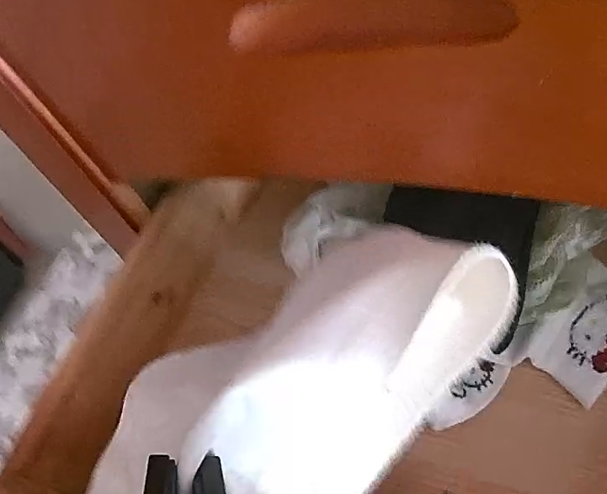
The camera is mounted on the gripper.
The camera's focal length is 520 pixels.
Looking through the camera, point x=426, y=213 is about 28.1 centimetres away.
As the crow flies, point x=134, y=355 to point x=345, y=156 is 18.4 centimetres.
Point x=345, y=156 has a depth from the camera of 21.1 centimetres.
